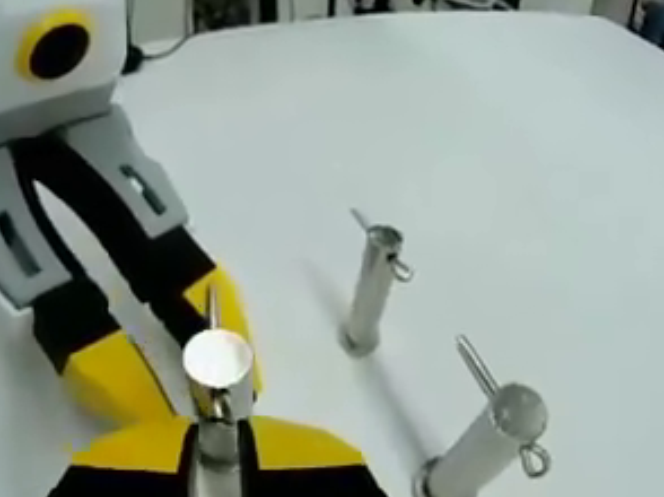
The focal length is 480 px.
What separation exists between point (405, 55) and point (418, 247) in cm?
30.5

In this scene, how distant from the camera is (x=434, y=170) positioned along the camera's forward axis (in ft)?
1.076

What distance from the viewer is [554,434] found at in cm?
18.9

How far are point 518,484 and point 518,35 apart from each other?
62.2cm

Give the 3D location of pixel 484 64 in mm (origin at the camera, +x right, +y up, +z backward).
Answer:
(182, 199, -500)

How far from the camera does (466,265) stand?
26.2 cm

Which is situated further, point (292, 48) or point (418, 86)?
point (292, 48)

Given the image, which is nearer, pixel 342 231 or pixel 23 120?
pixel 23 120

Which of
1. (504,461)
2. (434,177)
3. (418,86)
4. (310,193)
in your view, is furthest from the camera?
(418,86)

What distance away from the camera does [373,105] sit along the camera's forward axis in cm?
39.1

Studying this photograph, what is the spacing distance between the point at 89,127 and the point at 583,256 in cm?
28.5

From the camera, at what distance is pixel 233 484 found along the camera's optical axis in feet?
0.530

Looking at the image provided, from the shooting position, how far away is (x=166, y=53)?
446 mm

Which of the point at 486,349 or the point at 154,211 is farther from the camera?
the point at 486,349

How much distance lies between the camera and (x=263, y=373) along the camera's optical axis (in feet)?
0.655

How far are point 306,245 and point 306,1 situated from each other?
1.923m

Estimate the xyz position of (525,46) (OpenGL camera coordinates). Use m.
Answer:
(0.277, 0.258, -0.575)

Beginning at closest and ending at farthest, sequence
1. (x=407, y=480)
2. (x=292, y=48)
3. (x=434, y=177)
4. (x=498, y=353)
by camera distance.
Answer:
(x=407, y=480)
(x=498, y=353)
(x=434, y=177)
(x=292, y=48)

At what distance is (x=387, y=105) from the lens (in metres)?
0.395

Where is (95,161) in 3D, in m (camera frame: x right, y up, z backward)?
(-0.087, 0.032, -0.162)

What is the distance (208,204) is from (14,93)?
16.0cm

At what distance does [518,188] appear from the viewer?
0.323 m

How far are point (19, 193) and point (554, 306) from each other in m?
0.259
